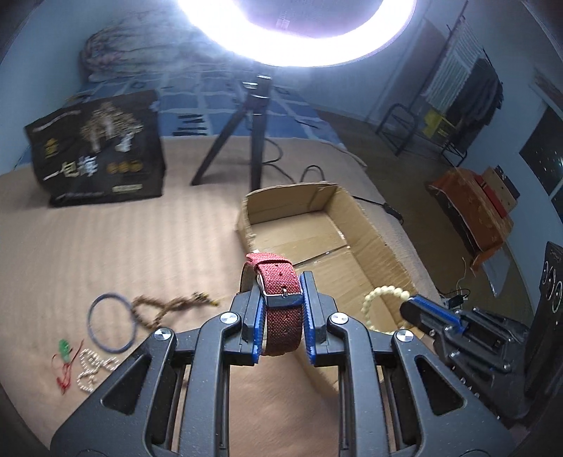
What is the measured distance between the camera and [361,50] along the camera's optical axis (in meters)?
0.18

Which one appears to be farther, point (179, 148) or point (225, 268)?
point (179, 148)

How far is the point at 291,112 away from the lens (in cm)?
65.6

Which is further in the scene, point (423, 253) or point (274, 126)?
point (423, 253)

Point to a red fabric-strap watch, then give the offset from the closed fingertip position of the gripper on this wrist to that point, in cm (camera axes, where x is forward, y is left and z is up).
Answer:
(280,281), offset (-2.9, 0.1, 0.6)

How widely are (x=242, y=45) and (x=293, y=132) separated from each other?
40.5 centimetres

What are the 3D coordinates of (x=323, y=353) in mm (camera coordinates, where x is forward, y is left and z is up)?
(64, -14, -46)

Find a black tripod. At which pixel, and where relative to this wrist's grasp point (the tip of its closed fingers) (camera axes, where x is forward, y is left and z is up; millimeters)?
(253, 130), offset (130, 36, 152)

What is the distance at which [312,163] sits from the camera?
46.3 centimetres

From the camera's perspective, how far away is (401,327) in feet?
0.84

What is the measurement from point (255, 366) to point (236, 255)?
0.14m

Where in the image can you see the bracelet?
(385, 290)

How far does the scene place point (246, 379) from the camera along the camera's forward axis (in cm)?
18.5

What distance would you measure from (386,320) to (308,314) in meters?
0.25

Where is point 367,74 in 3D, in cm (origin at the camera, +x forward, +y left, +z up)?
(145.1, -74.2, 127.4)

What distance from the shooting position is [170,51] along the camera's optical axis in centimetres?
59.7

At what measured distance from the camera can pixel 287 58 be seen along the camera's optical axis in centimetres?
18.9

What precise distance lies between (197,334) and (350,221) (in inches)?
11.64

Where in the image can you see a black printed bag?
[99, 151]

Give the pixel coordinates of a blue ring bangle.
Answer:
[112,323]

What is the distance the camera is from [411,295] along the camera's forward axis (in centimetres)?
24.9

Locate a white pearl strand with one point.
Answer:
(93,369)

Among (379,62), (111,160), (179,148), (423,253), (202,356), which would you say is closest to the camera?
(202,356)
